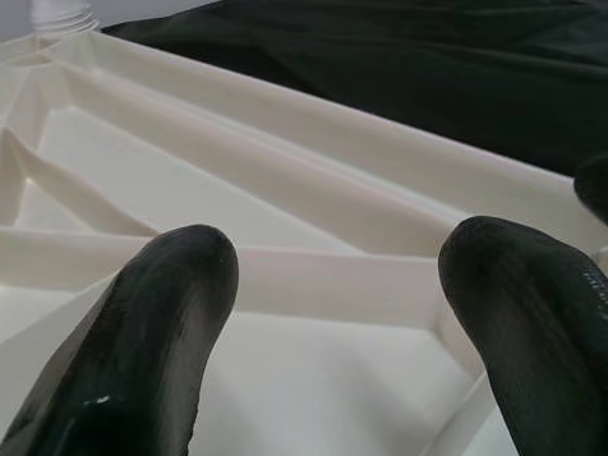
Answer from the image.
Prompt: camera to the surface at [594, 210] distance pls
(in cm) Just the number.
Response: 13.8

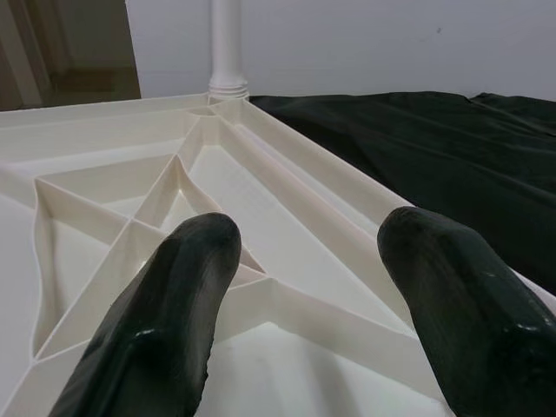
Prompt: camera to the surface at [123, 252] distance pls
(in cm) Just the number.
Response: 19.6

